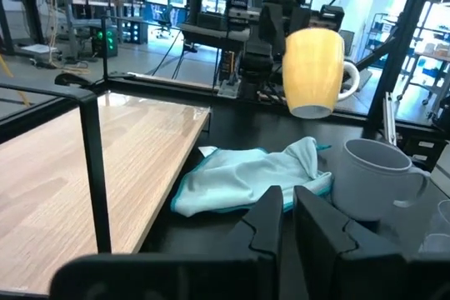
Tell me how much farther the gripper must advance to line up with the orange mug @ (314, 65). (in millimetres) 266mm
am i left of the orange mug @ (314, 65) Yes
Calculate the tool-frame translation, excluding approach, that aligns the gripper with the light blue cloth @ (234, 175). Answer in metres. Left: 0.049m, then down: 0.093m
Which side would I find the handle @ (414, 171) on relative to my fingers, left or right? Right
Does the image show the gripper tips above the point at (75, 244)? Yes
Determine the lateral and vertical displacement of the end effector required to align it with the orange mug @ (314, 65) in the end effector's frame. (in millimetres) Right: 54mm, then up: 43mm
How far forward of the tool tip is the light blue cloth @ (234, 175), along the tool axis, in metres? 0.227m
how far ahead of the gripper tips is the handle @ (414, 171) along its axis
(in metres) 0.224m
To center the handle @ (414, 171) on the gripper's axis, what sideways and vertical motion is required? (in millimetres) Right: 185mm, then down: 85mm
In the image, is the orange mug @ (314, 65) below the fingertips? No
